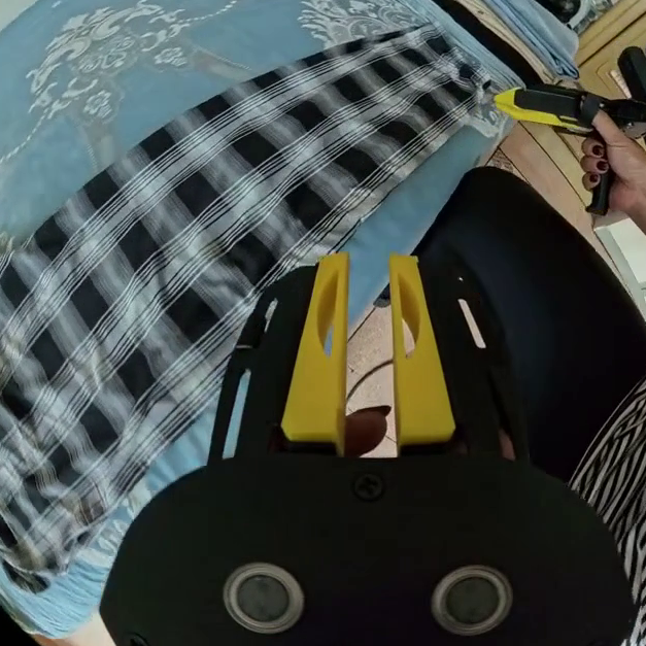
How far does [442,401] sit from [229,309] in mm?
271

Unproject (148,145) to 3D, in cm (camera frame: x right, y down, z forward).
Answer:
(-23.3, -20.9, 29.0)

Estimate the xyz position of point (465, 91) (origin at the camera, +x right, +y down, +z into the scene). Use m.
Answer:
(0.258, -0.431, 0.381)

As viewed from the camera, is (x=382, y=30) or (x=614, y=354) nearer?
(x=614, y=354)

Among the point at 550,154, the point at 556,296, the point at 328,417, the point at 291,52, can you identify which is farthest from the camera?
the point at 550,154

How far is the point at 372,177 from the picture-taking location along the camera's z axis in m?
0.334

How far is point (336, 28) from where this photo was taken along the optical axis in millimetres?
358

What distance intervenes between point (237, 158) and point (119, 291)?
0.213 metres

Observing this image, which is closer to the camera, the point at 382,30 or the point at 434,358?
the point at 434,358

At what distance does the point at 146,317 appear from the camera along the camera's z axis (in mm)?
294

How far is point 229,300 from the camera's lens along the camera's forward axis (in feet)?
1.005

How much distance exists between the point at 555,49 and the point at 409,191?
0.511 meters

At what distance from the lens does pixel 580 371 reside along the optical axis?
9.41 inches

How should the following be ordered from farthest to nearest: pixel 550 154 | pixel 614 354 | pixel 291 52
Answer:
pixel 550 154 > pixel 291 52 > pixel 614 354

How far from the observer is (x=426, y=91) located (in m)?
0.369

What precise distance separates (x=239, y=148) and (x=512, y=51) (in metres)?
0.628

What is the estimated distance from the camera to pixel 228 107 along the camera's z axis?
0.312 metres

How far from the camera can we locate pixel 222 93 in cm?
31.6

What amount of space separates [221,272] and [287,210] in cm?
10.4

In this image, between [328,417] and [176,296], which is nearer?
[328,417]

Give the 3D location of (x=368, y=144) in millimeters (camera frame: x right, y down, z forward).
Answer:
(56, -240, 339)

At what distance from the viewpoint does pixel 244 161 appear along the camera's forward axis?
315 millimetres

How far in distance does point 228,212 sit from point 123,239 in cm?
13.1
